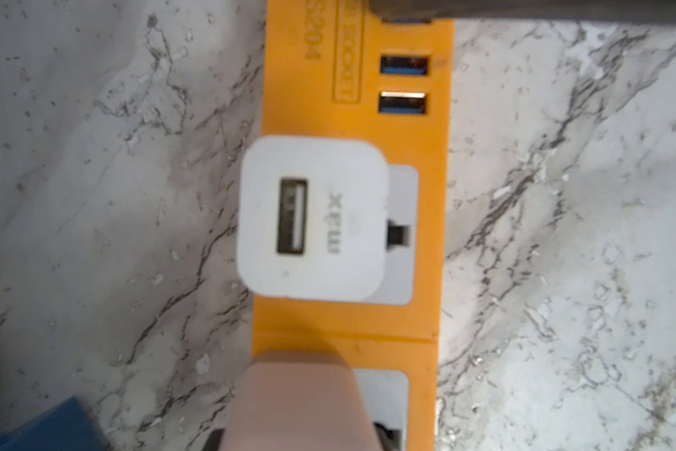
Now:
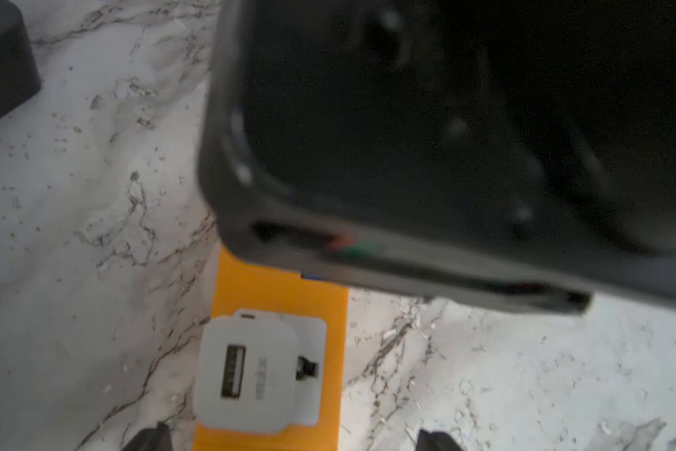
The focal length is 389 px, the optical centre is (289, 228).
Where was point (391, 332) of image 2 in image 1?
[504, 189]
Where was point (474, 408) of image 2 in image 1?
[624, 280]
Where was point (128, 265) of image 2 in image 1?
[161, 136]
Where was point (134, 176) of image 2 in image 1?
[152, 20]
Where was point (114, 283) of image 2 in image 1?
[148, 159]
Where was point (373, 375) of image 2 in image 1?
[481, 246]
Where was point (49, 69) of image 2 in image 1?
out of view
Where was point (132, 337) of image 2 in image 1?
[178, 220]
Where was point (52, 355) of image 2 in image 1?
[95, 247]
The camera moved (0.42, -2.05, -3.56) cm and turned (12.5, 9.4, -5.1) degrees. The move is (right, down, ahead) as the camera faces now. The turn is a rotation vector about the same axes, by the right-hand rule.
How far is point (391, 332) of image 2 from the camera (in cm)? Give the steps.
In image 1: (504, 189)
Lens distortion: small, but non-square pixels can throw off triangulation
Depth: about 17.6 cm
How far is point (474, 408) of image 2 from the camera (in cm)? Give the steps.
In image 1: (624, 280)
Lens distortion: small, but non-square pixels can throw off triangulation
Depth: about 17.4 cm
